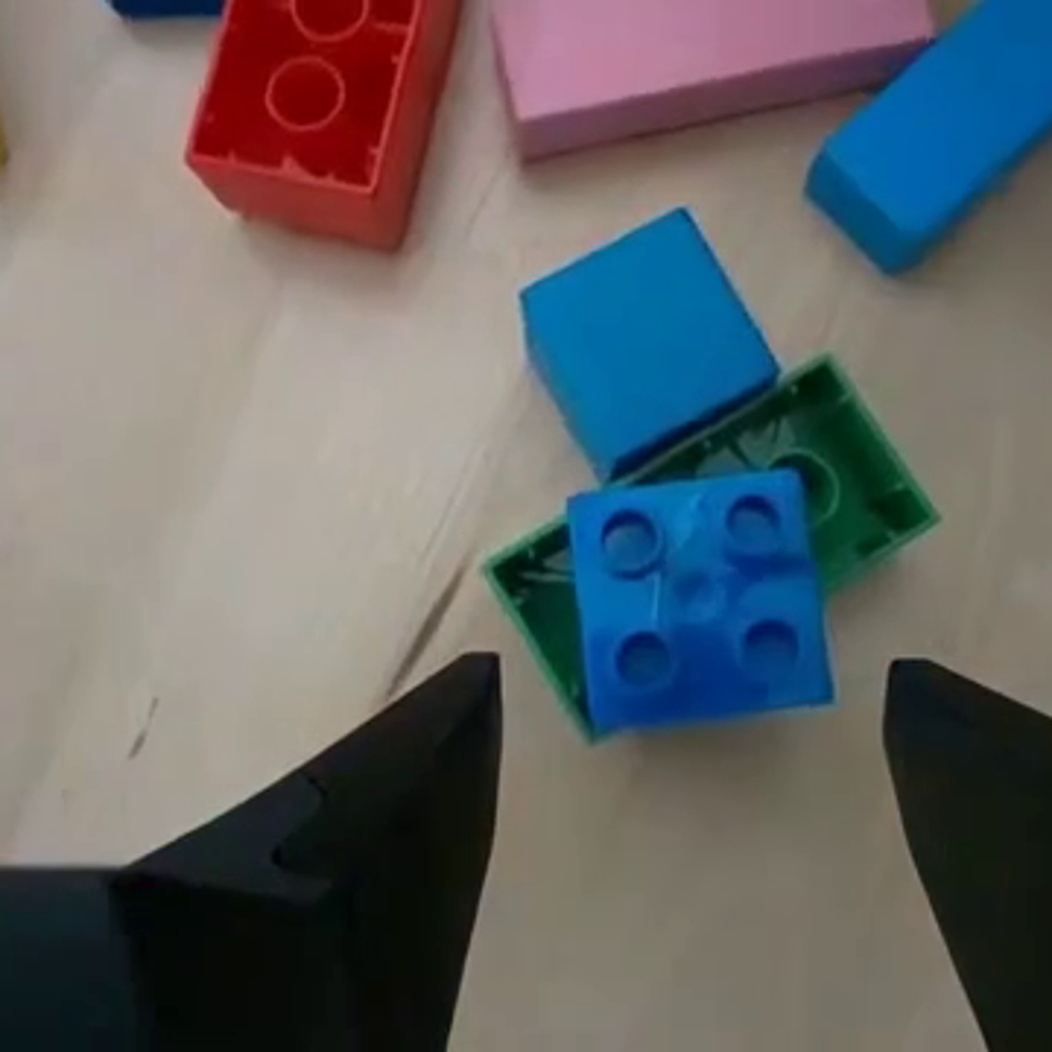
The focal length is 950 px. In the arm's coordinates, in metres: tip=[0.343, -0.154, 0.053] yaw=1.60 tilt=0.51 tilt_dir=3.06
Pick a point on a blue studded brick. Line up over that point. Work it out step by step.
Blue studded brick: pixel (699, 597)
Going straight down, the gripper lands at: (658, 698)
Offset right in the picture ≈ 0.005 m
Offset up in the picture ≈ 0.013 m
Picture right, in the arm's axes = (cos(yaw), sin(yaw)) = (cos(1.60), sin(1.60)) = (-0.029, 1.000)
Picture up, in the arm's axes = (-sin(yaw), cos(yaw)) = (-1.000, -0.029)
Move = offset right * picture right + offset up * picture up = 0.005 * (-0.029, 1.000) + 0.013 * (-1.000, -0.029) = (-0.013, 0.005) m
Target = tip + move = (0.343, -0.154) + (-0.013, 0.005) = (0.330, -0.149) m
Distance to move = sqrt((-0.013)^2 + 0.005^2) = 0.014 m
Already lined up (within 0.02 m)? 0.014 < 0.02, so yes
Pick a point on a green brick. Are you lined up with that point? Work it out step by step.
Green brick: pixel (883, 480)
Going straight down, the gripper lands at: (658, 698)
Offset right in the picture ≈ 0.038 m
Offset up in the picture ≈ 0.033 m
Picture right, in the arm's axes = (cos(yaw), sin(yaw)) = (cos(1.60), sin(1.60)) = (-0.029, 1.000)
Picture up, in the arm's axes = (-sin(yaw), cos(yaw)) = (-1.000, -0.029)
Move = offset right * picture right + offset up * picture up = 0.038 * (-0.029, 1.000) + 0.033 * (-1.000, -0.029) = (-0.034, 0.037) m
Target = tip + move = (0.343, -0.154) + (-0.034, 0.037) = (0.309, -0.117) m
Distance to move = sqrt((-0.034)^2 + 0.037^2) = 0.050 m
Lined up (within 0.02 m)? 0.050 >= 0.02, so no
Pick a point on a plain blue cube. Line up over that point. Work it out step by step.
Plain blue cube: pixel (644, 331)
Going straight down, the gripper lands at: (658, 698)
Offset right in the picture ≈ 0.001 m
Offset up in the picture ≈ 0.054 m
Picture right, in the arm's axes = (cos(yaw), sin(yaw)) = (cos(1.60), sin(1.60)) = (-0.029, 1.000)
Picture up, in the arm's axes = (-sin(yaw), cos(yaw)) = (-1.000, -0.029)
Move = offset right * picture right + offset up * picture up = 0.001 * (-0.029, 1.000) + 0.054 * (-1.000, -0.029) = (-0.054, -0.001) m
Target = tip + move = (0.343, -0.154) + (-0.054, -0.001) = (0.289, -0.155) m
Distance to move = sqrt((-0.054)^2 + (-0.001)^2) = 0.054 m
Already lined up (within 0.02 m)? 0.054 >= 0.02, so no
